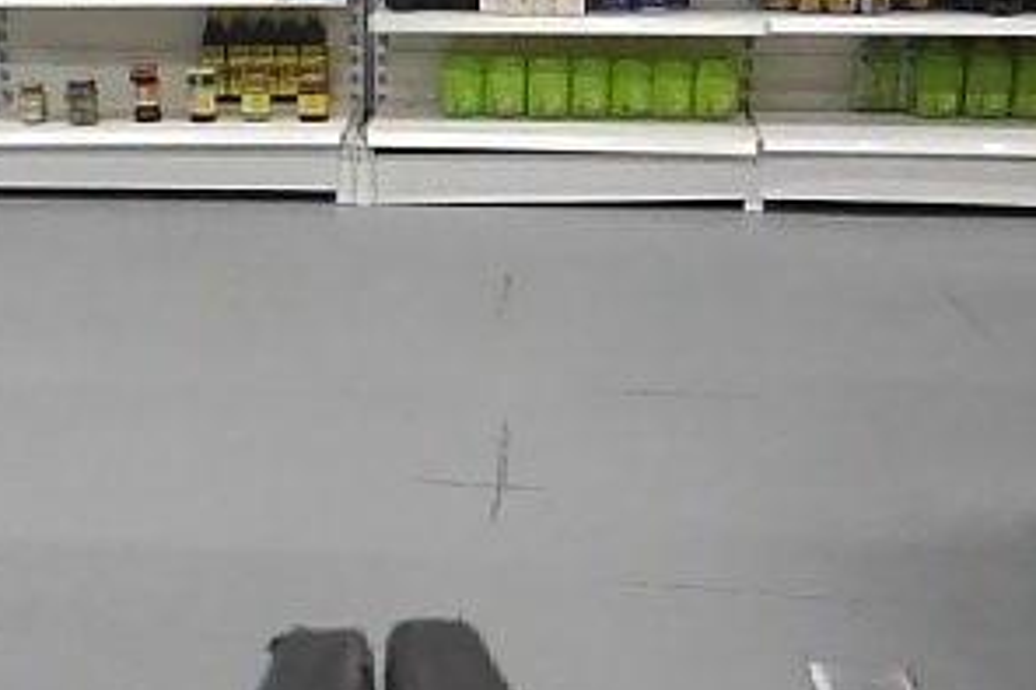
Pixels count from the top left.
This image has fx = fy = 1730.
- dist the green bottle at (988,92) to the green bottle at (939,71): 12 centimeters
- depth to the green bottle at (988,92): 398 centimeters
